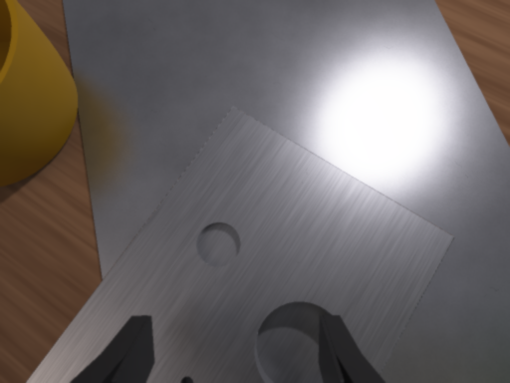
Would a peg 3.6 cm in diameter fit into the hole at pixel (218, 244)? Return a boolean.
false
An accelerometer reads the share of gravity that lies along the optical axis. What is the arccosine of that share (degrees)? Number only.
16
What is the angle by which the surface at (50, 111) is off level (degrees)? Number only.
85
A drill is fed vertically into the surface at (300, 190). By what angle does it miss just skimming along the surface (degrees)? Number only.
90
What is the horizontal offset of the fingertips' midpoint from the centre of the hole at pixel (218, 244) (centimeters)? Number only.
4.2
